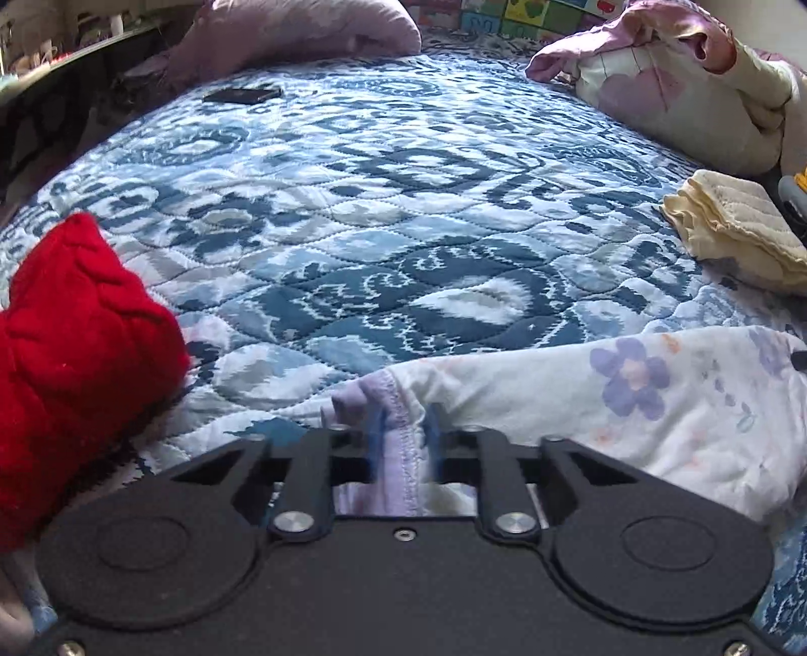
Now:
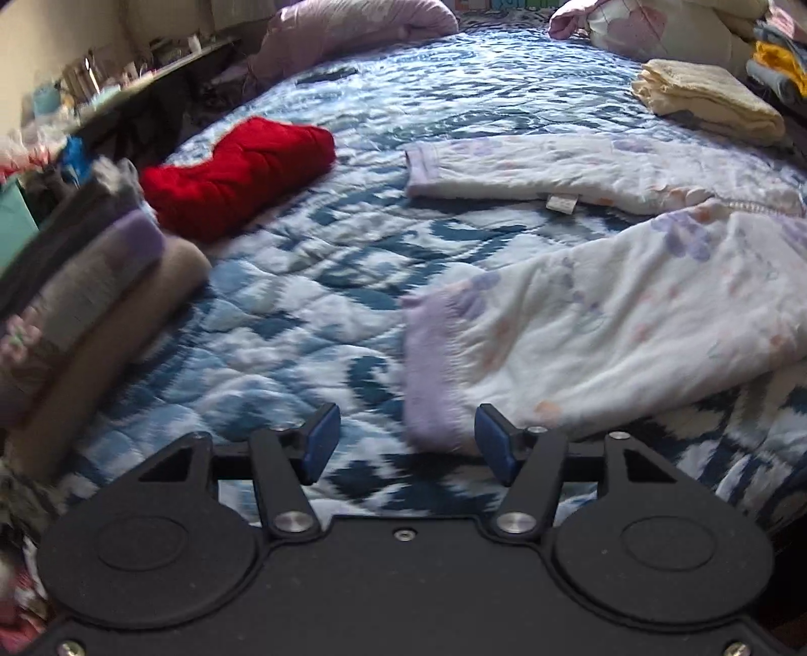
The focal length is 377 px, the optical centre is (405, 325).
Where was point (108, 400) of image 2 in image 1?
out of view
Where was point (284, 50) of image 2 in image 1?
[208, 47]
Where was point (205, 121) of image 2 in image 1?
[109, 123]
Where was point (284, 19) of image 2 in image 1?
[215, 8]
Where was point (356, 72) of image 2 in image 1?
[280, 94]
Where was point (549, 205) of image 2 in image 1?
hidden
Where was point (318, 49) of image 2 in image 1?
[246, 51]
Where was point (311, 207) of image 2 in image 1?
hidden
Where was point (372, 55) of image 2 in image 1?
[308, 70]
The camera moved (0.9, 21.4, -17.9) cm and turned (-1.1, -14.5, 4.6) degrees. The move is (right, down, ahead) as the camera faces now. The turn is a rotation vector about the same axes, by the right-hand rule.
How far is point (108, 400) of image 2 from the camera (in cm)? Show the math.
Match in image 1: out of view, so can't triangulate
Depth ≈ 22.2 cm
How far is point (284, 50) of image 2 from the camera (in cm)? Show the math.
Match in image 1: (208, 47)
Lens distortion: too large to triangulate
Depth ≈ 98.6 cm
